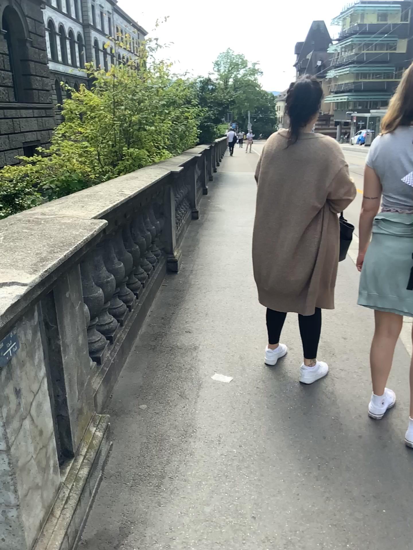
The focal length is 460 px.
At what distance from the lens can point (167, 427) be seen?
2266 mm

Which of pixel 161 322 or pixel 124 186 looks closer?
pixel 124 186

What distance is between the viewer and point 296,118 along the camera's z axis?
231 centimetres

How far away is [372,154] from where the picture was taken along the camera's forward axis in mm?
2010

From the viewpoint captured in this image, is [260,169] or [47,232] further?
[260,169]

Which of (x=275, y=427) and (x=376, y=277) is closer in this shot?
(x=376, y=277)

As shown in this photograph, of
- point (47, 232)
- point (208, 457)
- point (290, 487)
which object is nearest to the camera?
point (47, 232)

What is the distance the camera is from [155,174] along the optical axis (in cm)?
398

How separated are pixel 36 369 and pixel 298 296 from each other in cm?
155

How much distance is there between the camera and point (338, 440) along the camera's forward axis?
2.19 meters

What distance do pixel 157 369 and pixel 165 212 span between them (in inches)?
93.9

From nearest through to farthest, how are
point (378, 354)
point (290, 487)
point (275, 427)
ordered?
point (290, 487)
point (275, 427)
point (378, 354)

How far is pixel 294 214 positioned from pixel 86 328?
4.13ft

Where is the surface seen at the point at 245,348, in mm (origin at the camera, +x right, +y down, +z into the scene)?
(268, 536, 3094)

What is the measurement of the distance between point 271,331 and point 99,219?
4.27 ft

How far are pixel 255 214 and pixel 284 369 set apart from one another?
0.98 metres

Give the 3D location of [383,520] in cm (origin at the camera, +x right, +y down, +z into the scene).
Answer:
(67, 95, 174)

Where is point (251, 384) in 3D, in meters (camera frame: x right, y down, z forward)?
(0.27, 0.67, 2.65)

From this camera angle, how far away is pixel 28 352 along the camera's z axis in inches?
54.9

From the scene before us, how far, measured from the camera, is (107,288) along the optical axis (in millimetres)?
2887

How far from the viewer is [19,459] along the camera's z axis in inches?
52.3

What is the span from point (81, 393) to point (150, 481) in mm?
471

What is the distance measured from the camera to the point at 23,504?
1367 millimetres
